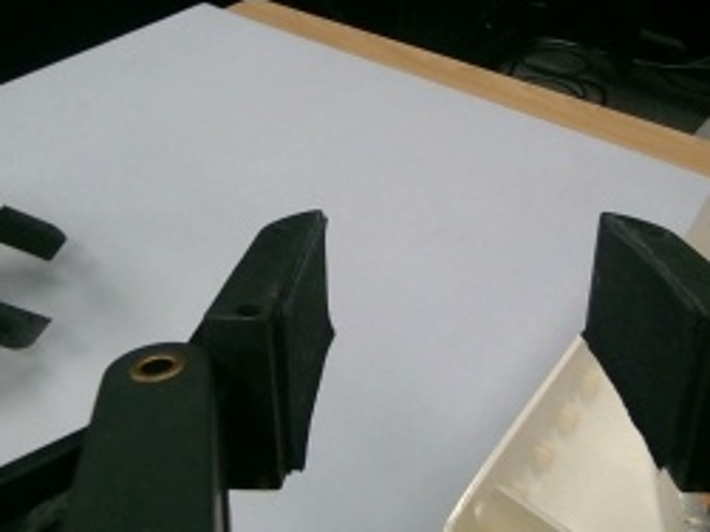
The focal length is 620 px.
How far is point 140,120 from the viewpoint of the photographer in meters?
0.544

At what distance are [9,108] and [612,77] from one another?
5.517 ft

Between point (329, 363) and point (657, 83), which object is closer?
point (329, 363)

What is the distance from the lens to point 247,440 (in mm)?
78

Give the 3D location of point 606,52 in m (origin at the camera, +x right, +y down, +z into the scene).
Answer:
(0.775, -0.658, 1.805)

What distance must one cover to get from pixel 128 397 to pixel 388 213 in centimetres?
37.4

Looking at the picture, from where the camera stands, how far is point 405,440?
31.2 centimetres

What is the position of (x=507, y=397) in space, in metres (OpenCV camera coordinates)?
(0.081, 0.070, 0.325)

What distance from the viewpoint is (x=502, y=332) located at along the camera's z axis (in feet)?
1.162

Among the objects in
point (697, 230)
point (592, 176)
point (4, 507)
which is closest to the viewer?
point (4, 507)

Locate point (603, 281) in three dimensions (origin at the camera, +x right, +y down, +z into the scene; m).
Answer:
(0.040, 0.003, 0.096)

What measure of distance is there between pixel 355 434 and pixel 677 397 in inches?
10.05

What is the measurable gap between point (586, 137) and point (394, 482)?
32.8 cm

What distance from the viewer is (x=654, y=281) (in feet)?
0.262

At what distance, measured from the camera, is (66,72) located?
0.614 metres

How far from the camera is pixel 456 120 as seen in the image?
515 millimetres

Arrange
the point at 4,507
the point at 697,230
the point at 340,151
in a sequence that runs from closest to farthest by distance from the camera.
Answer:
the point at 4,507 < the point at 697,230 < the point at 340,151

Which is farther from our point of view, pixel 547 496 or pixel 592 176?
pixel 592 176

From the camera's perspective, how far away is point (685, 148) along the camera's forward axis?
0.496 meters

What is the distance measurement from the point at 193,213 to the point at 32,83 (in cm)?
27.7

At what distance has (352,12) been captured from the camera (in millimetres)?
1684

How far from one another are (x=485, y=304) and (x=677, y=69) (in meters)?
1.778

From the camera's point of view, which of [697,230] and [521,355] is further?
[521,355]
